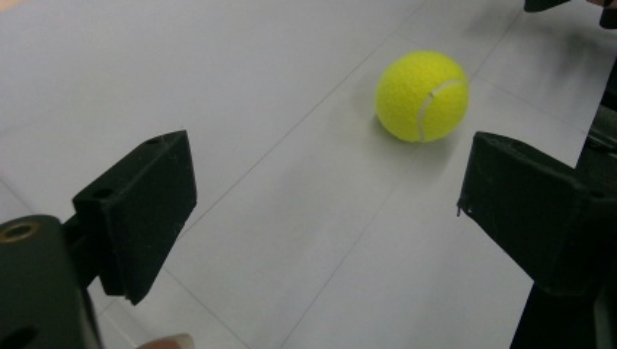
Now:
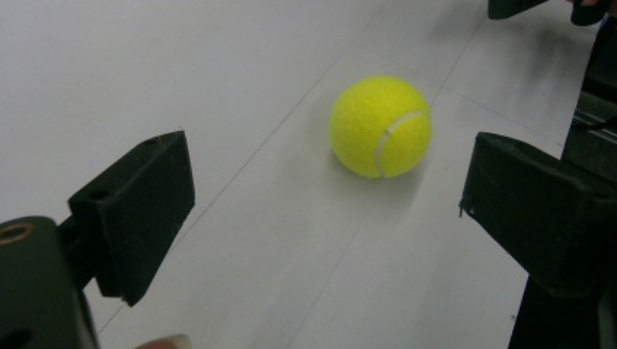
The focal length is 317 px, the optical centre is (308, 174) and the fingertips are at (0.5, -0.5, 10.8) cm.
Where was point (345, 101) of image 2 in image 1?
[394, 69]
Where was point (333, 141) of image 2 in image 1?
[379, 106]
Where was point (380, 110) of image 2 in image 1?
[426, 76]
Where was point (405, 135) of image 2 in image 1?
[446, 99]
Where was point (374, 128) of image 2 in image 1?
[420, 91]
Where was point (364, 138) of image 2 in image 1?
[410, 99]
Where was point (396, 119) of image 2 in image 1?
[440, 84]
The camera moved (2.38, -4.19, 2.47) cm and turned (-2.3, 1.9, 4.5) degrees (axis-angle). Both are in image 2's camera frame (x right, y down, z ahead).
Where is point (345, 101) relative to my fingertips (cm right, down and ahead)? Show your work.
Same point in image 1: (394, 69)
Lens distortion: small
Without the rotation = (394, 69) rotated by (2.3, -1.9, -4.5) degrees = (375, 50)
Disparity in y = 50 - 101 = -51 px
Pixels from centre = 50 - 174 = -124 px
Depth = (focal length · move down - pixels from centre · move ahead) / disparity = (317 · (-4.19) - (-124) · 2.47) / (-51) = (-1328.23 - (-306.28)) / (-51) = -1021.95 / (-51) = 20.0 cm
Right of the camera = (x - centre x) · depth / focal length = (345 - 308) · 20.0 / 317 = 2.3 cm
Down from the camera = (y - centre y) · depth / focal length = (101 - 174) · 20.0 / 317 = -4.6 cm
From the fingertips = (right, down, depth) - fingertips = (2.3, -4.6, 20.0) - (0.5, -0.5, 10.8) = (1.8, -4.1, 9.2) cm
Between the fingers? no
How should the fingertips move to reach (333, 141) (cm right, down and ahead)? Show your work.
Same point in image 1: (379, 106)
Lens distortion: small
Without the rotation = (379, 106) rotated by (2.3, -1.9, -4.5) degrees = (363, 88)
Disparity in y = 88 - 141 = -53 px
Pixels from centre = 88 - 174 = -86 px
Depth = (focal length · move down - pixels from centre · move ahead) / disparity = (317 · (-4.19) - (-86) · 2.47) / (-53) = (-1328.23 - (-212.42)) / (-53) = -1115.81 / (-53) = 21.1 cm
Right of the camera = (x - centre x) · depth / focal length = (333 - 308) · 21.1 / 317 = 1.7 cm
Down from the camera = (y - centre y) · depth / focal length = (141 - 174) · 21.1 / 317 = -2.2 cm
From the fingertips = (right, down, depth) - fingertips = (1.7, -2.2, 21.1) - (0.5, -0.5, 10.8) = (1.2, -1.7, 10.3) cm
Between the fingers? no
